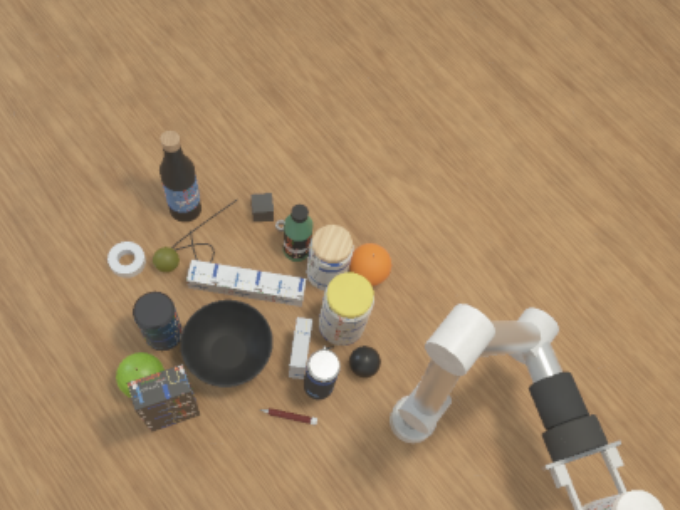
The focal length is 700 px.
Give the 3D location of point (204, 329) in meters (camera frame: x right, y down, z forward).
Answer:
(-0.239, 0.132, 1.229)

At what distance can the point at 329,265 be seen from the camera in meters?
1.198

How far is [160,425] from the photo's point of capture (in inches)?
44.95

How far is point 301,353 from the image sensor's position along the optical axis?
1170 millimetres

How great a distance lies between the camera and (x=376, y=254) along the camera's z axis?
126.4 centimetres

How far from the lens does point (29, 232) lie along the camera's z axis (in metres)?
1.295

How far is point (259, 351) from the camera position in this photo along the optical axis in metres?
1.224

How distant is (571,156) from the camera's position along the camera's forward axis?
148.8cm

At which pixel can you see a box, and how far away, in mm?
[163,398], 1025 mm

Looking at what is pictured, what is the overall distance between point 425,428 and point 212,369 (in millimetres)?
386

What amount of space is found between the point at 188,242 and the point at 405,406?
20.45 inches

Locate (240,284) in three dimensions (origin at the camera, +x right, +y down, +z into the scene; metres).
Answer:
(-0.177, 0.054, 1.252)

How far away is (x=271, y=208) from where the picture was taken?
4.329ft

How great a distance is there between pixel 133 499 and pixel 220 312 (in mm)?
337
